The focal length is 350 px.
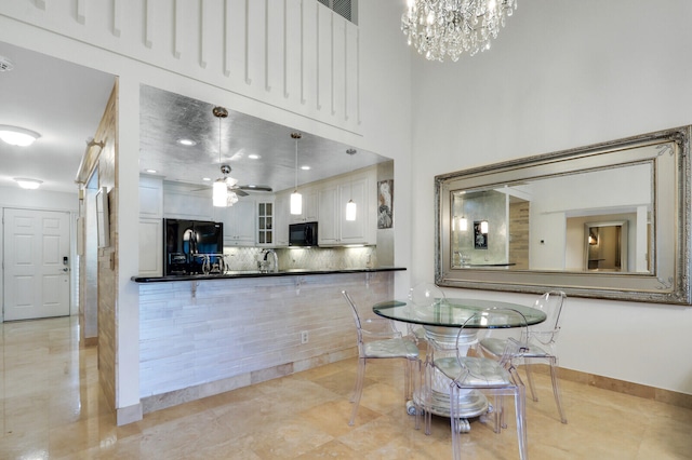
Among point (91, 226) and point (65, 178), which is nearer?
point (91, 226)

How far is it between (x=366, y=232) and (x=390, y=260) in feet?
1.95

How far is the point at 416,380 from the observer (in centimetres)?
305

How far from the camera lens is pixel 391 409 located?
2.62 m

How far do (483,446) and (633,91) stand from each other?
3.10 m

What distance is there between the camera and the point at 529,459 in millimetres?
2008

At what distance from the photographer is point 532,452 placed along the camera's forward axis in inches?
81.6

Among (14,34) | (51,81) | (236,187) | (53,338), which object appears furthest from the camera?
(53,338)

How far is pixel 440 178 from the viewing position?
435 cm

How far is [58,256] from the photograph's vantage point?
6.83 metres

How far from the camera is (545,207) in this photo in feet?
11.5

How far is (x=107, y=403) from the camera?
276 cm

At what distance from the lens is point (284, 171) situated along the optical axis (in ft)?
17.1

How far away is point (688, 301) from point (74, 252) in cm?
919

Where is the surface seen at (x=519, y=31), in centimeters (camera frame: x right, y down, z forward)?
(186, -213, 371)

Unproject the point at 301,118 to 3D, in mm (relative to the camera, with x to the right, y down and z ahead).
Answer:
(-449, -1120, 3465)

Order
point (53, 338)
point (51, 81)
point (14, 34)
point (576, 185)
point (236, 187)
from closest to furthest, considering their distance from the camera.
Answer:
point (14, 34) → point (51, 81) → point (576, 185) → point (236, 187) → point (53, 338)

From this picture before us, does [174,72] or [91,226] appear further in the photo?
[91,226]

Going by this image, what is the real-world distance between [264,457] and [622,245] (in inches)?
128

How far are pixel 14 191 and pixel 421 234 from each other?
7510mm

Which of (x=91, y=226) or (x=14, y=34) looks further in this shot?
(x=91, y=226)

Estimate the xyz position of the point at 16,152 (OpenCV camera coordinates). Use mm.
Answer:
(-4092, -961, 4305)

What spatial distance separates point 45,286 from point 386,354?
7.38 m
